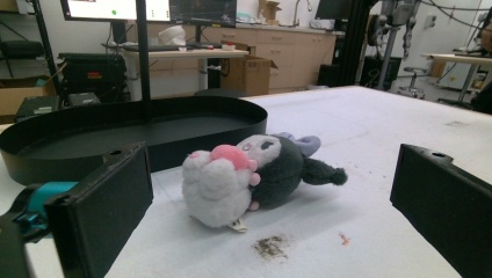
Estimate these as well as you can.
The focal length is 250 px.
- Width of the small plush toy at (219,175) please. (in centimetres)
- about 4.8 cm
